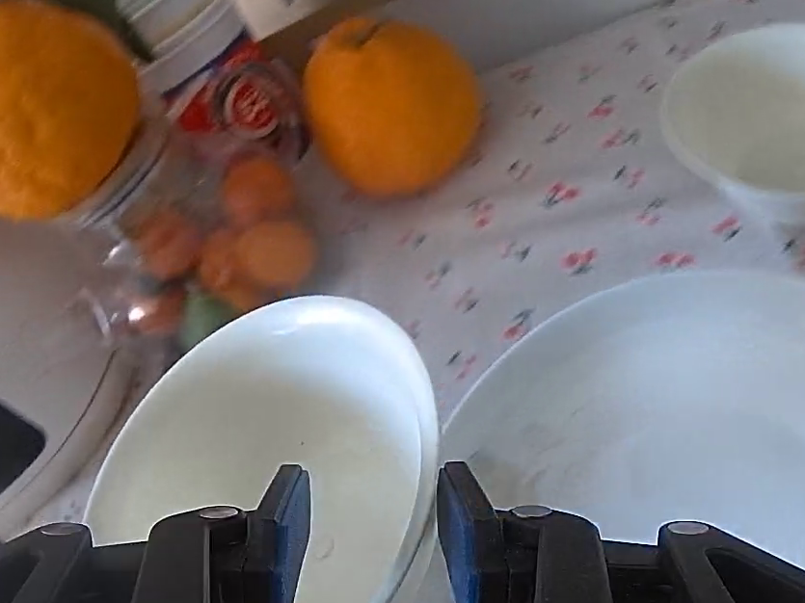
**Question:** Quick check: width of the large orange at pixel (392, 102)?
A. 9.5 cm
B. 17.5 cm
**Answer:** A.

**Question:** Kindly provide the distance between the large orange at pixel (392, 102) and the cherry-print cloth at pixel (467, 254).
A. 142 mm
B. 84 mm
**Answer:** B.

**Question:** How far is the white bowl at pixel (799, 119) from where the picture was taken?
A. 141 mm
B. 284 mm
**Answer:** B.

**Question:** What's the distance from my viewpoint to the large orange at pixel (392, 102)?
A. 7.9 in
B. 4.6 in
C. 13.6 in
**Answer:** C.

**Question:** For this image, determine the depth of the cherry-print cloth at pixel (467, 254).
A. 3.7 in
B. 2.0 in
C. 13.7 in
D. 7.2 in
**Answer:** C.

